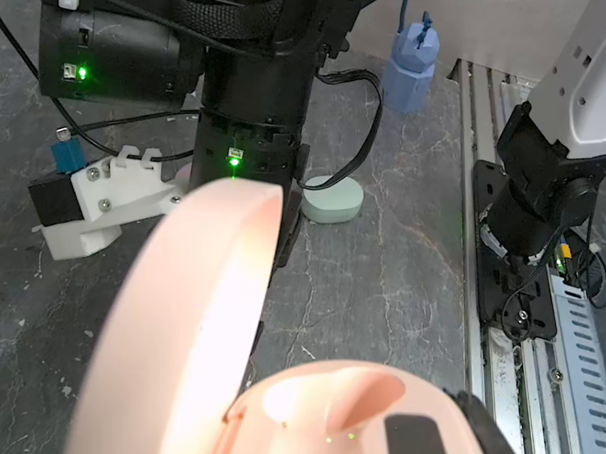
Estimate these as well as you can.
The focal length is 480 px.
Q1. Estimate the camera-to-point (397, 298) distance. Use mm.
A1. 427 millimeters

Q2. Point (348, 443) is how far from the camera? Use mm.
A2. 75 millimeters

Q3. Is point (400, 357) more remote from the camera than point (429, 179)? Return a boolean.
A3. False

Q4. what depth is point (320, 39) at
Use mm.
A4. 207 millimeters

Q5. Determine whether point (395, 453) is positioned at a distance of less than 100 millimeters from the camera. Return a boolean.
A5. True

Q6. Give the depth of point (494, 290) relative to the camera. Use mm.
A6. 438 millimeters

